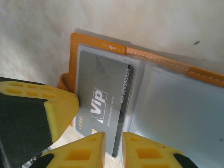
Between point [194, 157] and the orange-tan card holder @ [75, 54], the greater distance from the camera belongs to the orange-tan card holder @ [75, 54].
Measured from the camera, point [110, 156] is 0.131 meters away.
The photo places point [138, 133] at a depth of 0.106 meters.
The z-distance from the camera to point [110, 95] is 0.113 meters.
Point [218, 140] has a depth from the camera of 0.076 meters.
In this image, the depth of point [144, 63] is roughly 0.093 meters.
